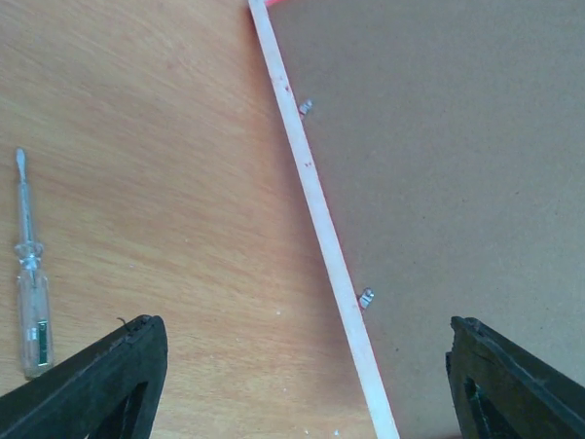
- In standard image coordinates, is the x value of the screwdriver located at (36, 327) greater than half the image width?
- No.
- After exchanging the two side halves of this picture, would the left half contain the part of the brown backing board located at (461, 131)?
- Yes.
